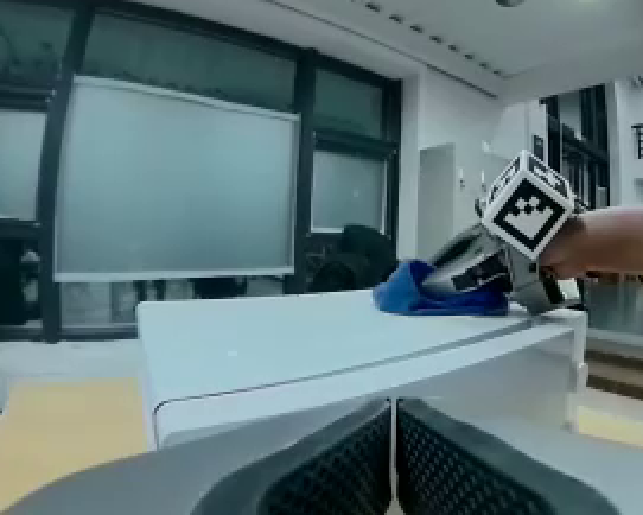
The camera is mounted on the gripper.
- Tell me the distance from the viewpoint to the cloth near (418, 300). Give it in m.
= 0.39
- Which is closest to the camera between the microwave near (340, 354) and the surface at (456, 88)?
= microwave near (340, 354)
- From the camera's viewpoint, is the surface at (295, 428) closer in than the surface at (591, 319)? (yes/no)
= Yes
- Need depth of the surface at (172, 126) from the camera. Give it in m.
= 2.44
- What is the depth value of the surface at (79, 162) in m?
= 2.18
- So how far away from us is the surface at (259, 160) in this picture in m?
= 2.77
